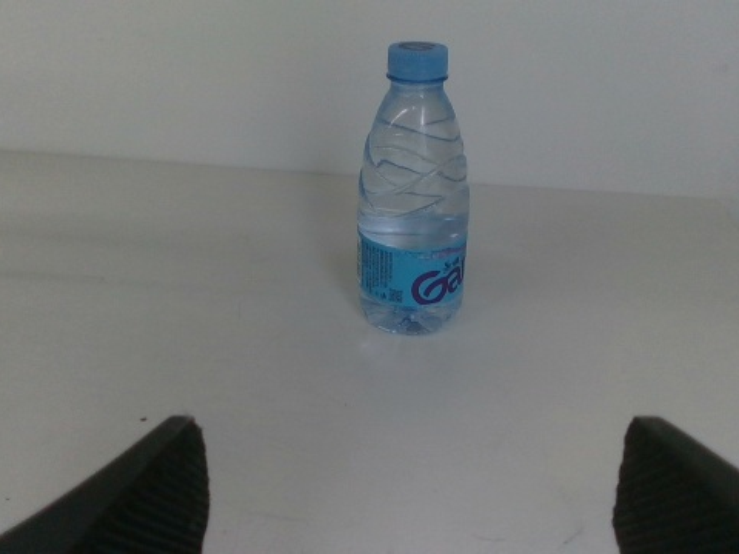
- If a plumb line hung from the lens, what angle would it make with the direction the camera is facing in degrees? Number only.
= 59
